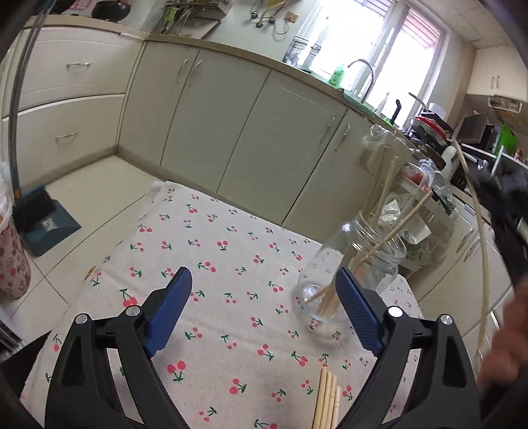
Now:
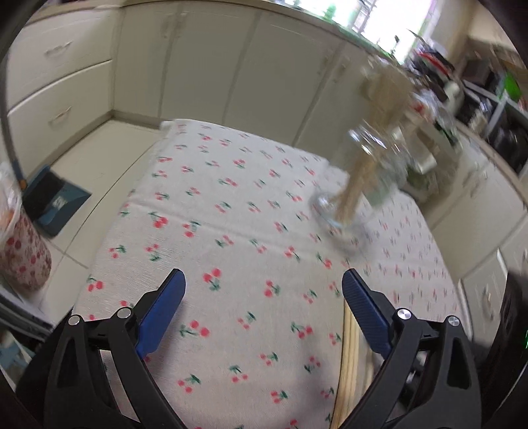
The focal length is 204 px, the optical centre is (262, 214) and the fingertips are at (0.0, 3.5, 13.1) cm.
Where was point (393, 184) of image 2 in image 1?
[385, 275]
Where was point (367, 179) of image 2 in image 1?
[357, 269]
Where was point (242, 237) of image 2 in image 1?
[213, 331]
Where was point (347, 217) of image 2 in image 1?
[331, 312]
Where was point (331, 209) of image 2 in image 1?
[314, 303]
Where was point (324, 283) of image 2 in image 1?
[297, 382]
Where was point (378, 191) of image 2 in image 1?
[368, 281]
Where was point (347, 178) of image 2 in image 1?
[337, 264]
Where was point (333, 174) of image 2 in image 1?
[322, 261]
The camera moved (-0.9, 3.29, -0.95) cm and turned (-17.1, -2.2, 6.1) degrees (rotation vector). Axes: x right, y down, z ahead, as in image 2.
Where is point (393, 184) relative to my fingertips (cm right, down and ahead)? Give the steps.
Same point in image 1: (385, 275)
Lens distortion: too large to triangulate
Depth ≈ 18.0 cm
Right of the camera ≈ 13.8 cm
Down from the camera ≈ -3.2 cm
From the fingertips = (right, down, depth) - fingertips = (13.8, -3.2, 18.0) - (0.0, 3.5, 13.1) = (13.8, -6.7, 4.9) cm
Between the fingers? no
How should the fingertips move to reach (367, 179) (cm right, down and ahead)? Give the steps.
Same point in image 1: (357, 269)
Lens distortion: too large to triangulate
Depth ≈ 18.0 cm
Right of the camera ≈ 10.4 cm
Down from the camera ≈ -3.5 cm
From the fingertips = (right, down, depth) - fingertips = (10.4, -3.5, 18.0) - (0.0, 3.5, 13.1) = (10.4, -7.0, 4.9) cm
Between the fingers? no
